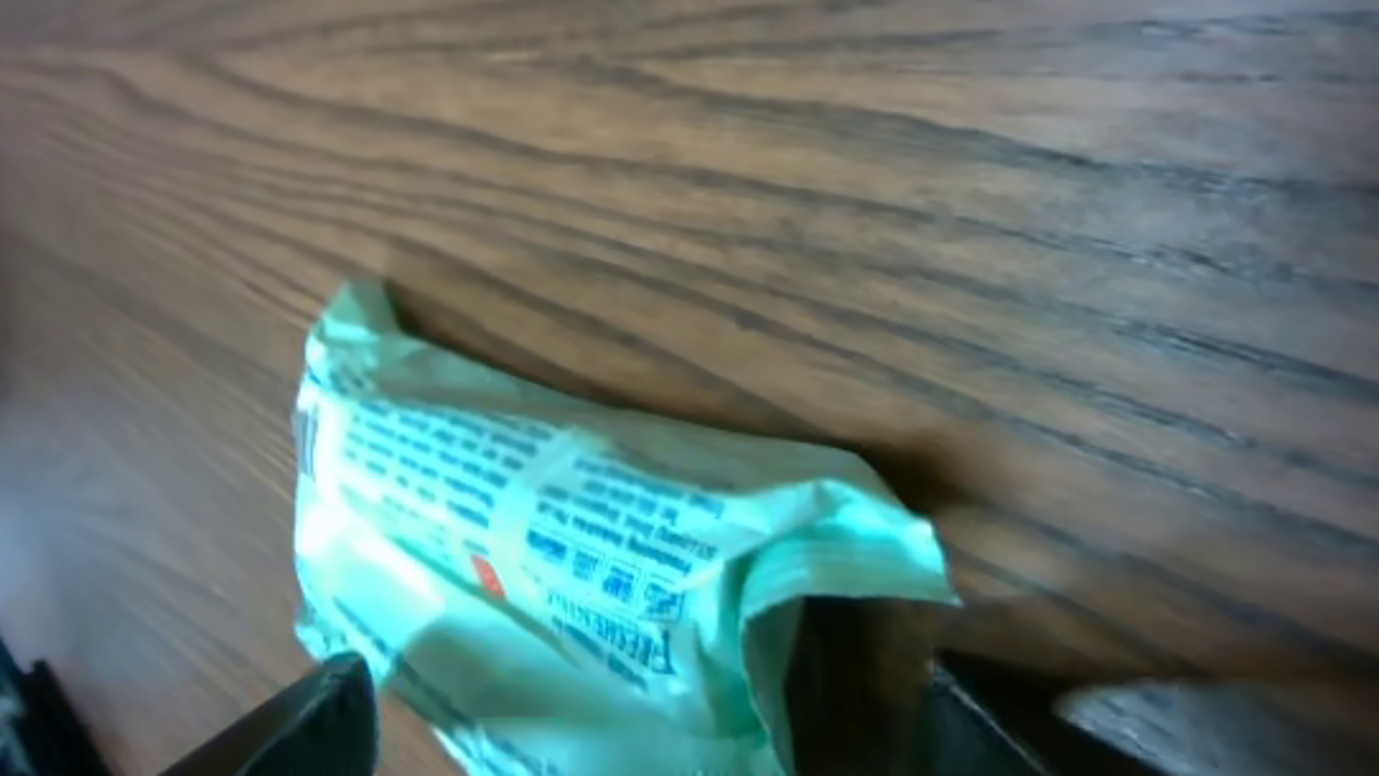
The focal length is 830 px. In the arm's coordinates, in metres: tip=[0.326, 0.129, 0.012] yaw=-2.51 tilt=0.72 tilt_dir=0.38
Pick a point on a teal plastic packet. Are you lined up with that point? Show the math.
Teal plastic packet: pixel (566, 550)
Spot straight below the gripper: (639, 701)
Gap right in the picture: about -0.008 m
Gap up in the picture: about 0.017 m
Picture right, in the arm's axes = (cos(yaw), sin(yaw)) = (cos(-2.51), sin(-2.51)) = (-0.807, -0.590)
Picture up, in the arm's axes = (-sin(yaw), cos(yaw)) = (0.590, -0.807)
Move = gap right * picture right + gap up * picture up = -0.008 * (-0.807, -0.590) + 0.017 * (0.590, -0.807) = (0.016, -0.009) m
New position = tip + move = (0.326, 0.129) + (0.016, -0.009) = (0.342, 0.120) m
Length of the move = sqrt(0.016^2 + (-0.009)^2) = 0.018 m
Lined up (within 0.02 m)? 0.018 < 0.02, so yes
